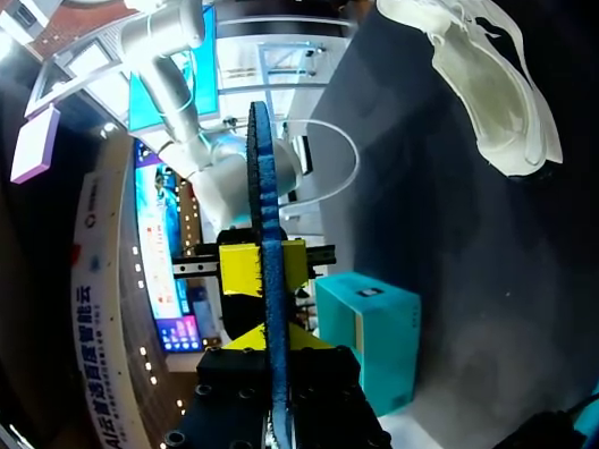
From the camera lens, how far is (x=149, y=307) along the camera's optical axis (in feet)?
19.64

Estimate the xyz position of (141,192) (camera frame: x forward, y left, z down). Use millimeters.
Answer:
(6133, 4789, -1035)

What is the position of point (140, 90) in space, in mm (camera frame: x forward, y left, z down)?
(1202, 1079, -958)

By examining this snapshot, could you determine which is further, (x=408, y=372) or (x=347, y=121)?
(x=347, y=121)

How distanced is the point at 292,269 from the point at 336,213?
2.593 ft

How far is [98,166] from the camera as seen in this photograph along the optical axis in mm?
4253

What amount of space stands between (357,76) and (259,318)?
61.0 centimetres

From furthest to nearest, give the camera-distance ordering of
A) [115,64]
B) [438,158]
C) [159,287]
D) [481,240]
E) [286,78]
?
[159,287] > [286,78] > [115,64] > [438,158] > [481,240]

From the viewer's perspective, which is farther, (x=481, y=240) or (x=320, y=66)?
(x=320, y=66)

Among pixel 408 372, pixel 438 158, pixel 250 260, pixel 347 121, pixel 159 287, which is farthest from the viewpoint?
pixel 159 287

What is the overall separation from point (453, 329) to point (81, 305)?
22.661ft

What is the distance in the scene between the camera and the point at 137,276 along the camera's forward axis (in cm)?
569.7

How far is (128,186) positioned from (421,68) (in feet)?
25.00

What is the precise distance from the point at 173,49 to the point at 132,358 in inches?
271.03

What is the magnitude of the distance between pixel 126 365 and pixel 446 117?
688.8 centimetres

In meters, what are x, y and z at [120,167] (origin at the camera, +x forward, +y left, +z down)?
(4.470, 4.234, -1.431)

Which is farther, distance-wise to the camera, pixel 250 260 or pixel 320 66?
pixel 320 66

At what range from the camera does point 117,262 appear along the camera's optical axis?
171.01 inches

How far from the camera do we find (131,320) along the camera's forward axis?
190.97 inches

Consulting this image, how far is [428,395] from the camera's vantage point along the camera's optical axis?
368mm

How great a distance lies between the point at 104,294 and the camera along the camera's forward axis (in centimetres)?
411.5

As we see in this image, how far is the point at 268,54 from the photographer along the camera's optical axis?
248.0 cm

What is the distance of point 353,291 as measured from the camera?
54.5 centimetres
